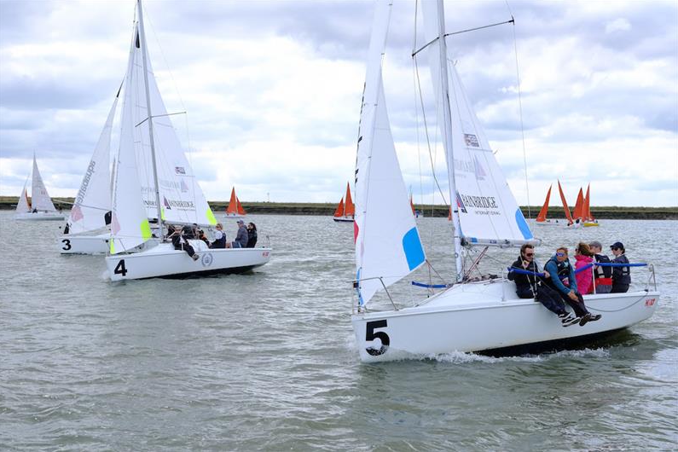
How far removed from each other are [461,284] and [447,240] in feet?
132

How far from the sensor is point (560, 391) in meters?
8.82

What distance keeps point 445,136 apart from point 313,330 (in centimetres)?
468

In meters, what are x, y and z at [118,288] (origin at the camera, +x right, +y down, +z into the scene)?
(-5.97, 1.70, 18.04)

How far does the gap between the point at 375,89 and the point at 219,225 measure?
12855 mm

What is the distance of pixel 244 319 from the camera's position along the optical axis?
549 inches

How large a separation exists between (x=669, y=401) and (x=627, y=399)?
0.52 metres

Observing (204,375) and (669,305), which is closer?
(204,375)

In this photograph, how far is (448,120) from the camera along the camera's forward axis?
10.7 metres

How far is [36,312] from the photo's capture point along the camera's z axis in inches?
561

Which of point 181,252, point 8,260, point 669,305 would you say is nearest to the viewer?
point 669,305

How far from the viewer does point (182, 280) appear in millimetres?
19686

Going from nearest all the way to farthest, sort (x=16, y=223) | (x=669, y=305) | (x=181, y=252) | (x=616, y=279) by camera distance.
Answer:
1. (x=616, y=279)
2. (x=669, y=305)
3. (x=181, y=252)
4. (x=16, y=223)

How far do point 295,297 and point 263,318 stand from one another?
343 centimetres

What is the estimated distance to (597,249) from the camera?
1161 centimetres

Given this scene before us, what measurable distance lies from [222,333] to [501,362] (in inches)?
204

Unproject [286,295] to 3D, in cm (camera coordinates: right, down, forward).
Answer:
(-140, 185, 1772)

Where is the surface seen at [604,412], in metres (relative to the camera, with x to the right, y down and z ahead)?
(3.20, 2.25, 8.05)

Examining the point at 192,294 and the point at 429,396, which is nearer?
the point at 429,396

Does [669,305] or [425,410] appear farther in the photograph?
[669,305]

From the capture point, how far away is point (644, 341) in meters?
12.1

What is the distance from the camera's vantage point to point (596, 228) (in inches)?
3136

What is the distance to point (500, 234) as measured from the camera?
10955 millimetres
